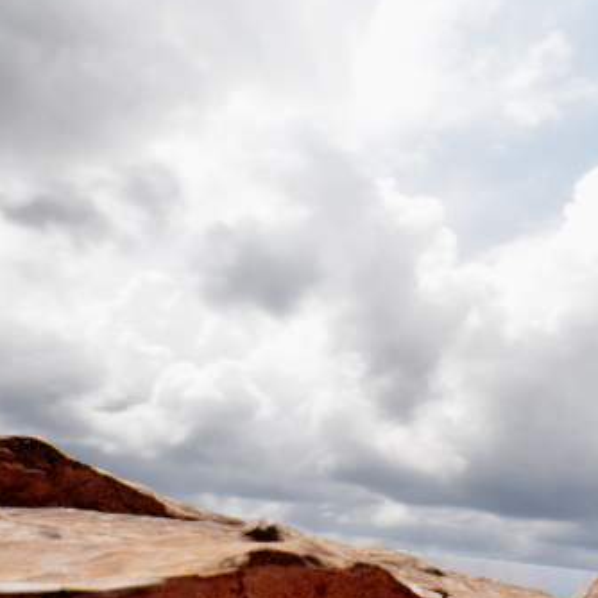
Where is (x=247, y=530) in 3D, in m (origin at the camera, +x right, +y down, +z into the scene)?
(-2.75, 13.60, 32.29)

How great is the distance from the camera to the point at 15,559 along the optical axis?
54.8 ft

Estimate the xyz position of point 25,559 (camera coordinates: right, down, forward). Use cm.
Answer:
(-773, 764, 1673)

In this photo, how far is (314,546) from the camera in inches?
626

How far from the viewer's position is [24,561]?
16.5 metres

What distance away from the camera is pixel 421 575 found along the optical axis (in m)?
46.1

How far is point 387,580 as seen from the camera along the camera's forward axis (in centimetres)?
1616

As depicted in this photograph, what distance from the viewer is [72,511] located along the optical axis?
41.9m

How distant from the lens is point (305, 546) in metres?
15.7

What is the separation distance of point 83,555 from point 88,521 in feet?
85.2

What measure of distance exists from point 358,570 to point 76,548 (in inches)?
352

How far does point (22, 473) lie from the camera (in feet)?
180

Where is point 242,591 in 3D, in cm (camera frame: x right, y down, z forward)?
(-126, 697, 1305)

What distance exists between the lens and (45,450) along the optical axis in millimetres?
56508
